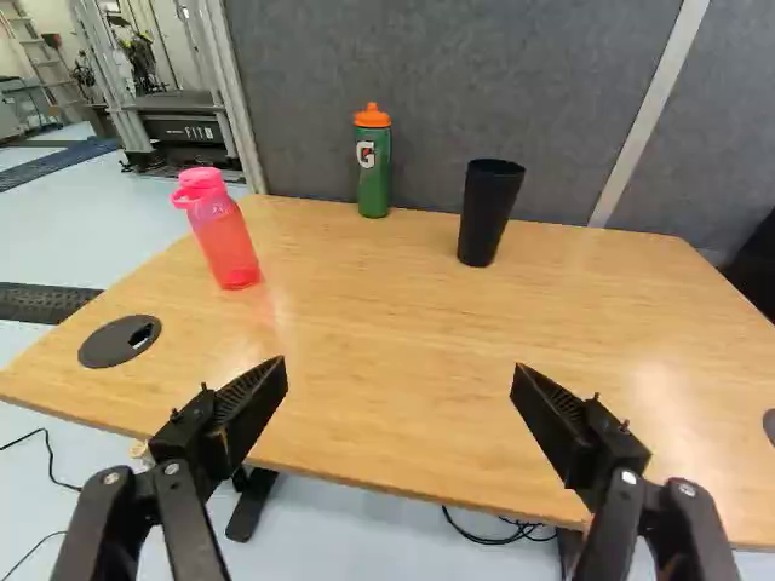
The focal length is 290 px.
Is it untrue that the upright pink bottle at (223,241) is not right of the upright green bottle at (375,171)? Answer in JSON.
=> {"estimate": "no"}
Which direction, right or left, should a viewer glance to move from the upright pink bottle at (223,241) over to the upright green bottle at (375,171) in this picture? Answer in JSON.
=> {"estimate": "right"}
